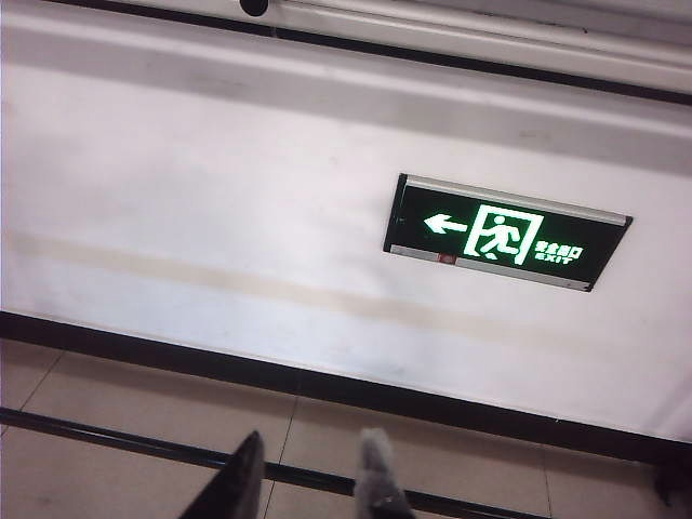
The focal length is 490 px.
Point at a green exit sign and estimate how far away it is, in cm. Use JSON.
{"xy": [446, 222], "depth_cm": 82.6}
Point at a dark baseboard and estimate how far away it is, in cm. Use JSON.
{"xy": [369, 395], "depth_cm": 116.2}
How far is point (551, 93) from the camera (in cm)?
67.8
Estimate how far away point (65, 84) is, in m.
0.78
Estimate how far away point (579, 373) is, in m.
1.02
